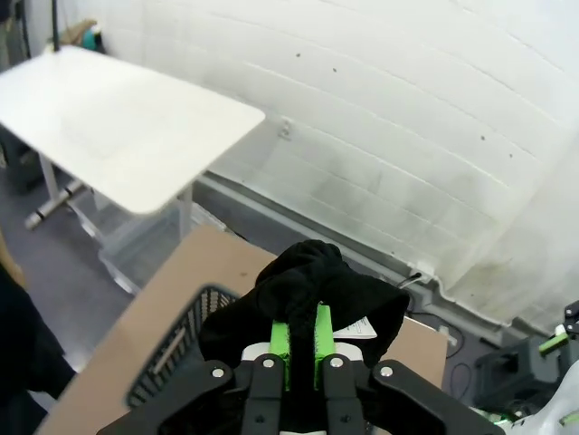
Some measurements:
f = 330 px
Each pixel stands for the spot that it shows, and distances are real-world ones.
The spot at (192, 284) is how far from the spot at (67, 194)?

1.58 metres

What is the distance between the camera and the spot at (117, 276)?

1.36 metres

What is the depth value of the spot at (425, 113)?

1.27 metres

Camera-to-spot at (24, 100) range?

0.85 metres

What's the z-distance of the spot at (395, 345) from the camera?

0.59 metres

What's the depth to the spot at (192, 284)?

0.58 metres

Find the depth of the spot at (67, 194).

1.64 metres

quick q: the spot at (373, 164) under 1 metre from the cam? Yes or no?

no

